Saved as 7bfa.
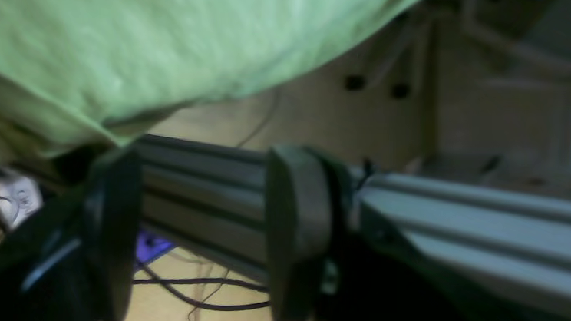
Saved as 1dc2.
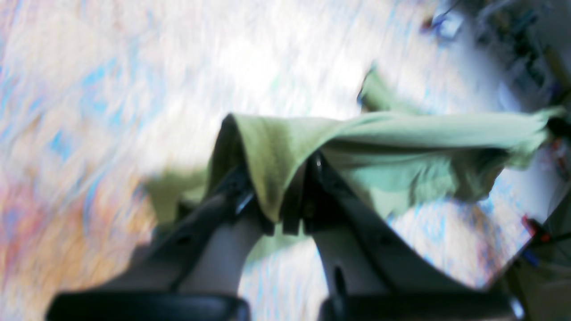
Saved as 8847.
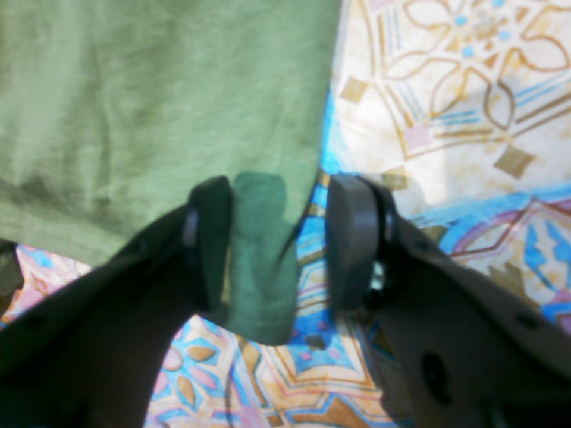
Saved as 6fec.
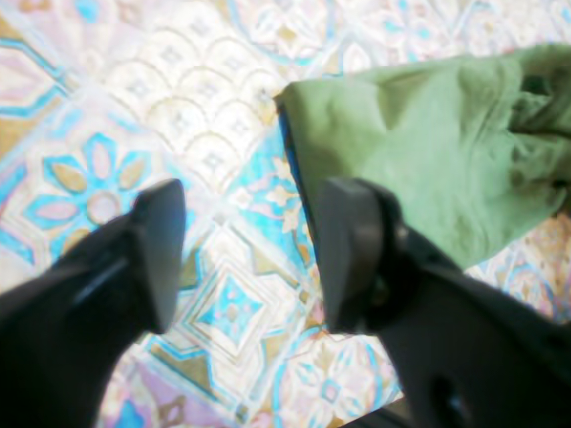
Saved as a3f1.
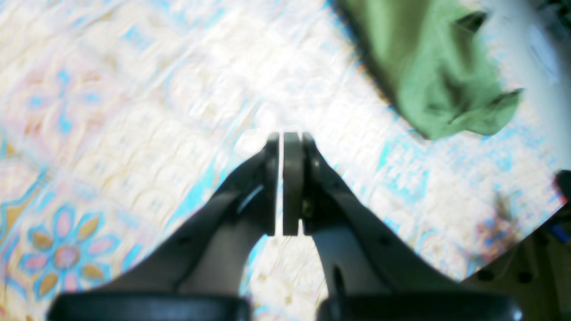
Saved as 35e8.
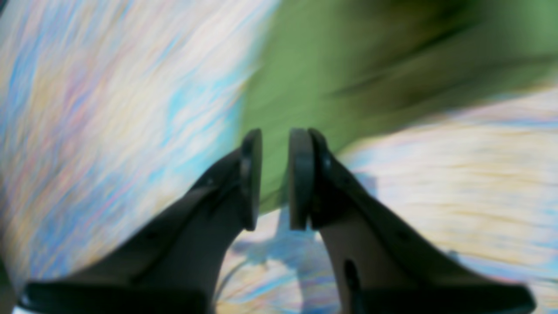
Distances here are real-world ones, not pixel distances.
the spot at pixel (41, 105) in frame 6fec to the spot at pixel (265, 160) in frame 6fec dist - 12.2 centimeters
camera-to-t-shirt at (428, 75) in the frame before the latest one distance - 40.5 centimeters
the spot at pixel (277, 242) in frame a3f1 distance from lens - 24.4 centimeters
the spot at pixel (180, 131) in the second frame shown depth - 30.9 centimeters
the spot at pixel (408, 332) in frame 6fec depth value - 8.4 centimeters
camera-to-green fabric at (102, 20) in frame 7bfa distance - 11.7 centimeters
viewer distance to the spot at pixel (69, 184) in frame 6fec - 17.1 centimeters
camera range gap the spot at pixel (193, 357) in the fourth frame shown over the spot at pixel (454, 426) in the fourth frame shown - 12.0 centimeters
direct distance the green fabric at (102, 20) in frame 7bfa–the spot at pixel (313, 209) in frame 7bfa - 8.2 centimeters
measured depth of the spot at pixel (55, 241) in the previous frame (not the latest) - 18.0 centimeters
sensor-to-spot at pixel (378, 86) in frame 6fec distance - 25.6 centimeters
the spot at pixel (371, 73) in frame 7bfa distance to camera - 179.8 centimeters
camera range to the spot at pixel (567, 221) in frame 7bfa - 18.6 centimeters
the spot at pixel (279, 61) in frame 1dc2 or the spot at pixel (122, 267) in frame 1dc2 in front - The spot at pixel (122, 267) in frame 1dc2
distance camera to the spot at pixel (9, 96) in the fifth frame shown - 19.8 centimeters
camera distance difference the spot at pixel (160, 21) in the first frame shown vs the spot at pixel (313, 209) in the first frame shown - 4.4 centimeters
